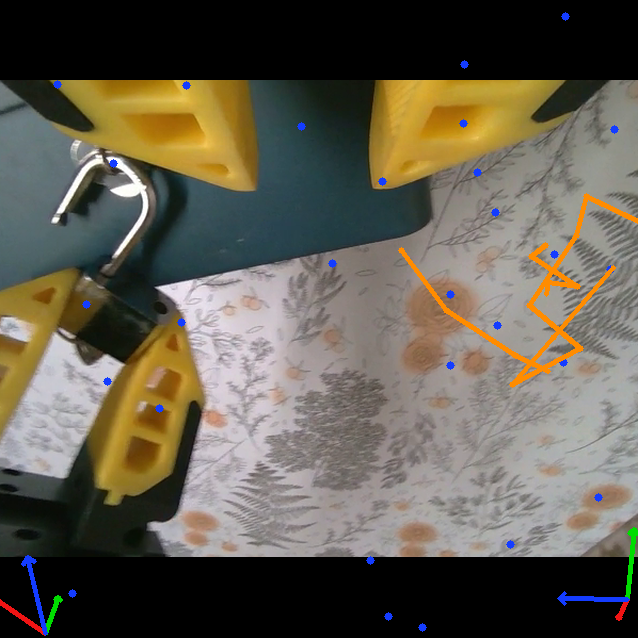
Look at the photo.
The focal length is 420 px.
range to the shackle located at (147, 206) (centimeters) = 11.9
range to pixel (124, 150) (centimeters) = 7.1
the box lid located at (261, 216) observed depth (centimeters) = 12.3
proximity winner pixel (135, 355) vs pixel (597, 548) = pixel (135, 355)
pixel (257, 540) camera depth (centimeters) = 47.3
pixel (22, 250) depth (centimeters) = 13.7
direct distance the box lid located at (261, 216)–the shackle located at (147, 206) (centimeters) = 3.2
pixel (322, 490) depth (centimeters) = 40.7
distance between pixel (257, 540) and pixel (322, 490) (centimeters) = 13.1
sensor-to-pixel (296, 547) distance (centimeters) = 47.4
